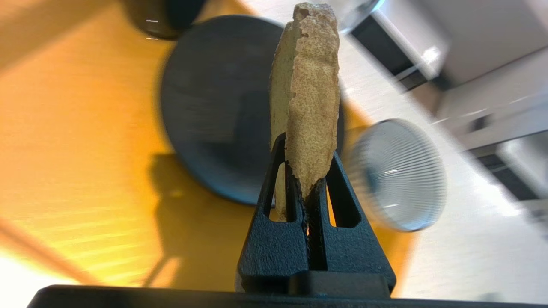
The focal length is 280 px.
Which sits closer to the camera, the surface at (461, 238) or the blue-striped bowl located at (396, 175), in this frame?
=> blue-striped bowl located at (396, 175)
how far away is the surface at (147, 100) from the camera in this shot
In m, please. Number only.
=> 0.243
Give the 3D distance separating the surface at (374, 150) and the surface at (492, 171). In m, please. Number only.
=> 1.826
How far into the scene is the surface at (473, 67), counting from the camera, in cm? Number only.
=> 163.1
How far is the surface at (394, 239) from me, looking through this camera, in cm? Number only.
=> 30.0
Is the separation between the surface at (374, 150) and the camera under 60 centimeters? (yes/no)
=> yes
